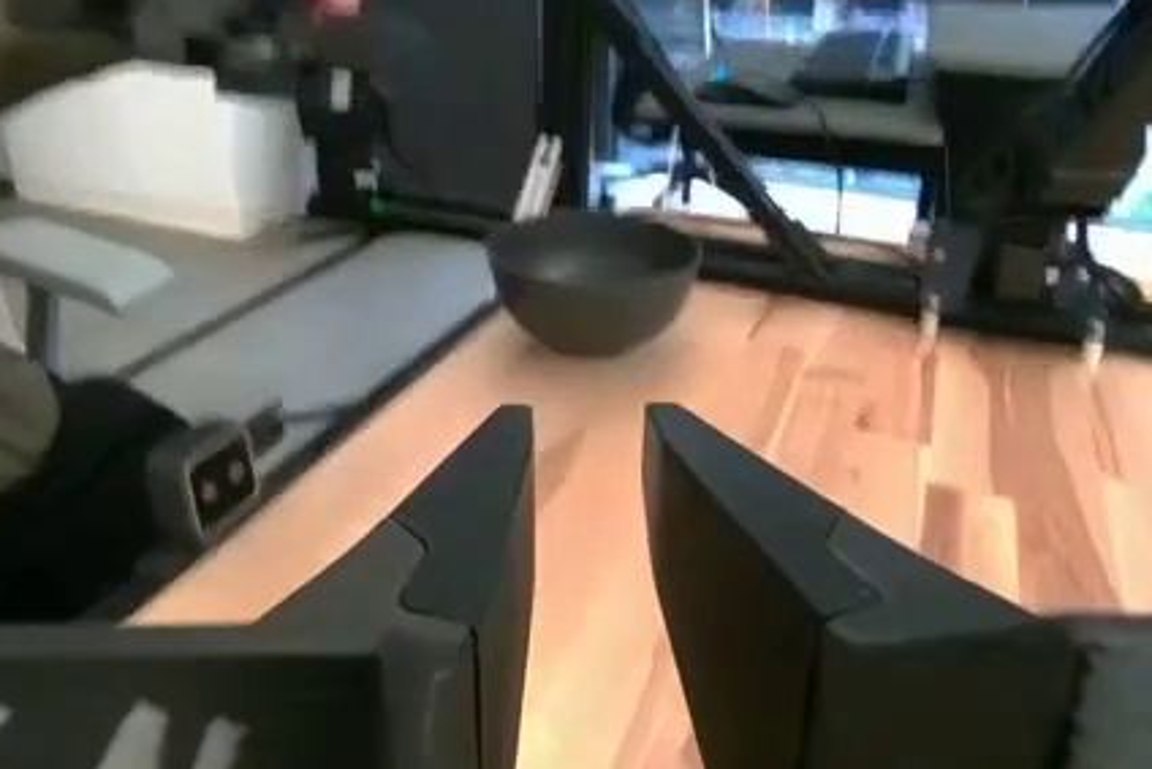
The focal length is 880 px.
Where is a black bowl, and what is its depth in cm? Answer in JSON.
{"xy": [612, 256], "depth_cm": 65.5}
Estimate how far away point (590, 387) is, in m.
0.582
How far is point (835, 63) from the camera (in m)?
1.185
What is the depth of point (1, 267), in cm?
101.3
